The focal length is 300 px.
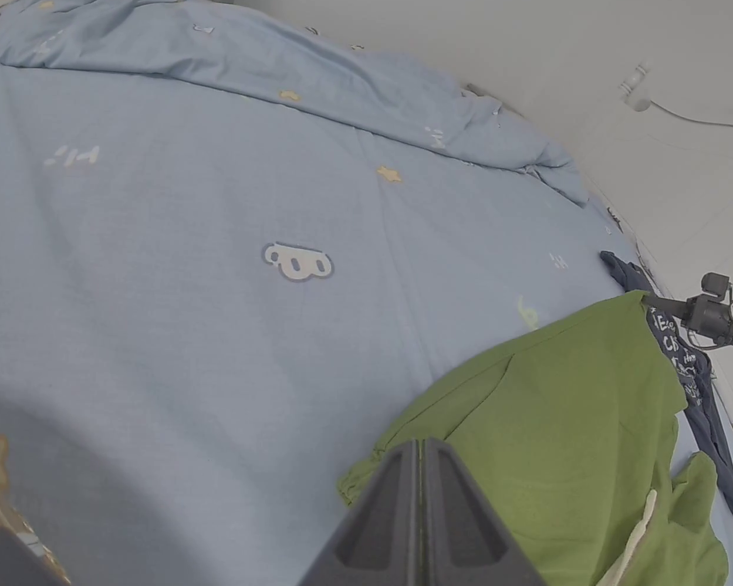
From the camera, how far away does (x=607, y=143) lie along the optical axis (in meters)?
0.887

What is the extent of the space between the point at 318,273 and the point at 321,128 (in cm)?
24.0

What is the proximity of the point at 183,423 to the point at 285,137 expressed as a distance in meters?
0.296

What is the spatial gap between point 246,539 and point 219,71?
0.466 m

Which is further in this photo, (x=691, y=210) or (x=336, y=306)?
(x=691, y=210)

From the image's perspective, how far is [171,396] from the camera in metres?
0.141

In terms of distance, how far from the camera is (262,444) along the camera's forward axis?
0.145 meters

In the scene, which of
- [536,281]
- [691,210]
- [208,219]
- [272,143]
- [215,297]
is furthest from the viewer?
[691,210]

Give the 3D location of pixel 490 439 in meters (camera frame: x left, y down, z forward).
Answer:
(-0.076, 0.094, 0.170)

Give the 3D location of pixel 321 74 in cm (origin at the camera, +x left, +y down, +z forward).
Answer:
(7.6, -32.1, 39.5)

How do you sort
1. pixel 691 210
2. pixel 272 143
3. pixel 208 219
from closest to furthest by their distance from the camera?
1. pixel 208 219
2. pixel 272 143
3. pixel 691 210

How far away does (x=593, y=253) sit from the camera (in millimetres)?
539

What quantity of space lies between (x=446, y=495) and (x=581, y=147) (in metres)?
1.434

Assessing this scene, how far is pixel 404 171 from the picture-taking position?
14.88 inches

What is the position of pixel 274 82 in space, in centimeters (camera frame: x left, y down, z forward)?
(13.3, -28.1, 36.1)

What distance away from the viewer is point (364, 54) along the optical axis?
0.506m

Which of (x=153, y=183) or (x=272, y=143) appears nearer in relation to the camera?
(x=153, y=183)

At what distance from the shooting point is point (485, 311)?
27.5 cm

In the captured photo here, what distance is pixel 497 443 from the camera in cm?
17.0

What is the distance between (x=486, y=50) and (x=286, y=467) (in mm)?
1679

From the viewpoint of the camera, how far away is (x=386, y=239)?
28.0 centimetres

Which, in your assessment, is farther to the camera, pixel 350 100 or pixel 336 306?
pixel 350 100

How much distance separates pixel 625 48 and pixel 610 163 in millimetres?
574
